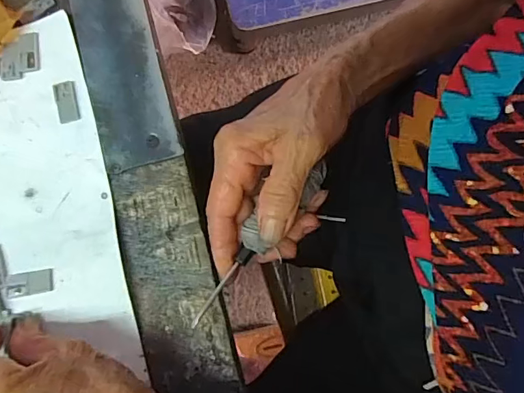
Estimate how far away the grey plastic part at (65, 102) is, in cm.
31.1
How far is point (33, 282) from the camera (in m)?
0.276
